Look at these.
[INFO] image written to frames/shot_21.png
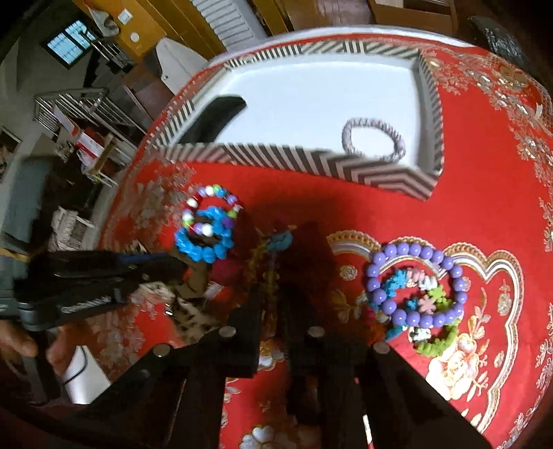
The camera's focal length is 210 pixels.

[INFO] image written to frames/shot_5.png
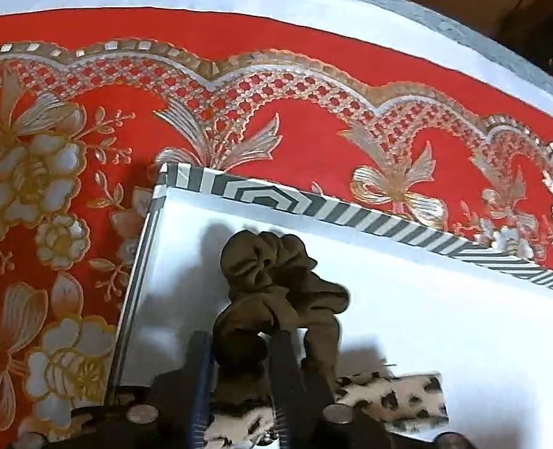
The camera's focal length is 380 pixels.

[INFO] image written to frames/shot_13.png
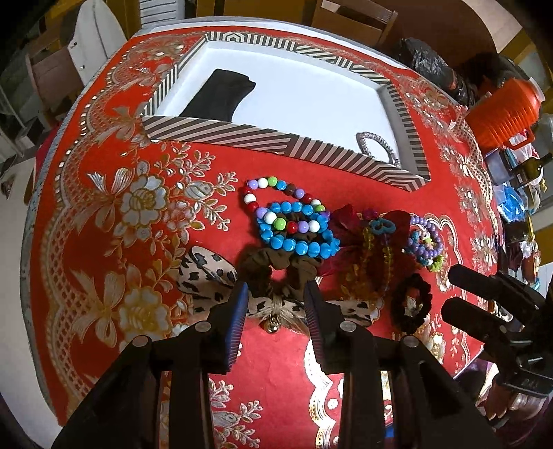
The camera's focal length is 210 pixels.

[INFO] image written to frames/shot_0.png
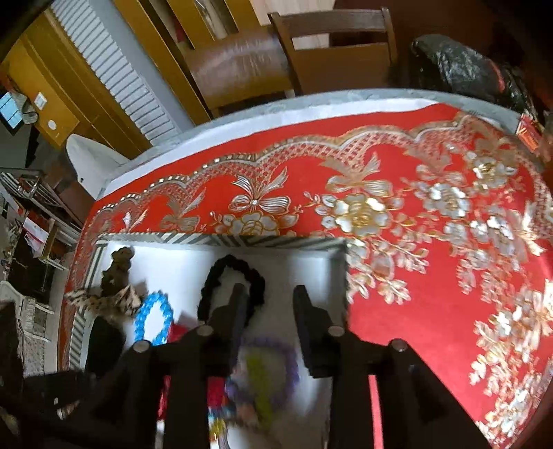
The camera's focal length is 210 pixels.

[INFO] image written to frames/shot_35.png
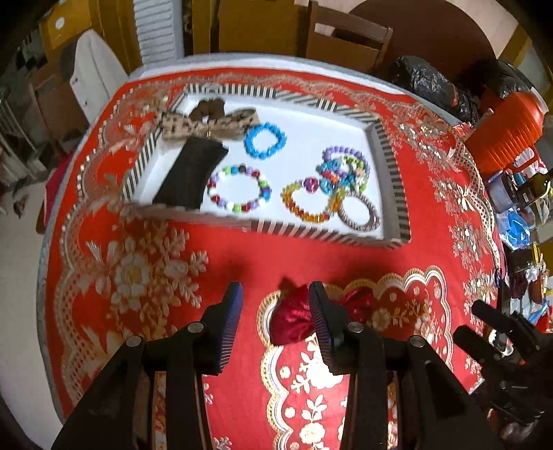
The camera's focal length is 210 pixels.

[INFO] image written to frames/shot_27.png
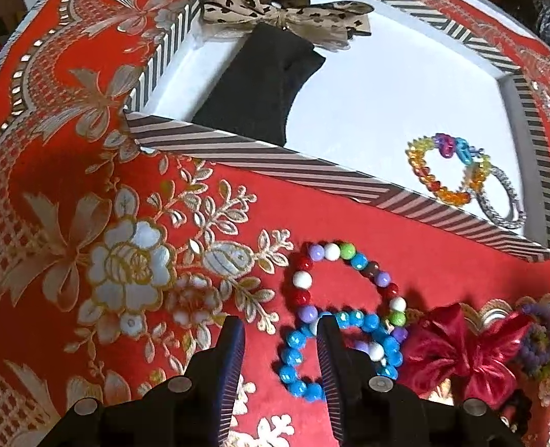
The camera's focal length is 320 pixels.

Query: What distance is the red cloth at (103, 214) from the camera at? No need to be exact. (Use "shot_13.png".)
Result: 15 cm
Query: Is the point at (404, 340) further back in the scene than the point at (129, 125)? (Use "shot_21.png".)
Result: Nope
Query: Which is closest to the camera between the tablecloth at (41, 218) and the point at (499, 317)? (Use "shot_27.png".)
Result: The tablecloth at (41, 218)
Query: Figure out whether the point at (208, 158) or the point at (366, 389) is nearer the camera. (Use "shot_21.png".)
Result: The point at (366, 389)
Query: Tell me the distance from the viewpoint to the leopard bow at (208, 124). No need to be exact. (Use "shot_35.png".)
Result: 25 cm
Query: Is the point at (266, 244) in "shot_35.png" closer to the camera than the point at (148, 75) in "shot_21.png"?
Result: Yep
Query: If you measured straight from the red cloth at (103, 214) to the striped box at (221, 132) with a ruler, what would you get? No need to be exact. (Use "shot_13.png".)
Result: 14 cm
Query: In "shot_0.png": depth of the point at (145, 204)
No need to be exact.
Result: 30 cm
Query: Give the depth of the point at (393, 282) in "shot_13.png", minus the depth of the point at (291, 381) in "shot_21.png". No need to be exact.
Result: 6 cm
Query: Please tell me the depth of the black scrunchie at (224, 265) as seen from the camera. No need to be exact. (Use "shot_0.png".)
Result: 19 cm
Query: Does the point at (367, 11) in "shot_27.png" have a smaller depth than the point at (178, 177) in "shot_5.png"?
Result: Nope
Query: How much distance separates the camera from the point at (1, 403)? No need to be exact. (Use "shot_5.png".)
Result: 12 cm
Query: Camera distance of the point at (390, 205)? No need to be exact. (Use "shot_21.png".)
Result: 14 cm
